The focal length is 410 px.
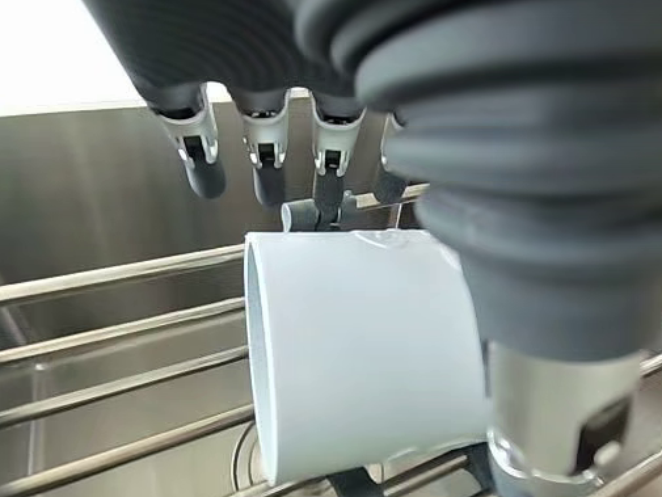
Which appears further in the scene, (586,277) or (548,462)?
(548,462)

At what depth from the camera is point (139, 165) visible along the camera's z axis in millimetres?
294

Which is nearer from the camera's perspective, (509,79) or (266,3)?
(509,79)

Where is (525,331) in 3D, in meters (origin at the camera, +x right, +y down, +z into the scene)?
(0.026, 0.011, 0.055)

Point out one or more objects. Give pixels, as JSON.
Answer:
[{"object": "white cup", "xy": [357, 345]}]

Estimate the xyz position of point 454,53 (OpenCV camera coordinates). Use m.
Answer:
(0.012, -0.019, 0.043)

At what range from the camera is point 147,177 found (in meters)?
0.298

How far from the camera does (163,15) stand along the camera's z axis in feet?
0.229

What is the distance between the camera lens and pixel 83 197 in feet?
0.935

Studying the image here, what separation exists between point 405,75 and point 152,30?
4.8cm

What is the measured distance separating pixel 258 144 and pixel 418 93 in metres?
0.099

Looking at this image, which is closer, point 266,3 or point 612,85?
point 612,85

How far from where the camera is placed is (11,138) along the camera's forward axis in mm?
261

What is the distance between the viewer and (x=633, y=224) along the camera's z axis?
0.044 meters

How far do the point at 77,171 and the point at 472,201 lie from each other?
298 millimetres

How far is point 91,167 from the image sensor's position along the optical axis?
0.282m

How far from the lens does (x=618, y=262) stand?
0.045 m

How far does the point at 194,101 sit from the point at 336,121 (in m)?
0.046
